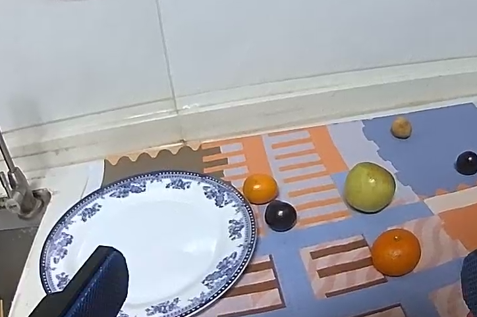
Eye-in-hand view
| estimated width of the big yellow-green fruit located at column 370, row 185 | 4.8cm |
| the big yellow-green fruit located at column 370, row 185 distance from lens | 37.3cm |
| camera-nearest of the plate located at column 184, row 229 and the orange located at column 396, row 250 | the orange |
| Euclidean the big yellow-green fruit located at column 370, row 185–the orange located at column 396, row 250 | 7.9cm |
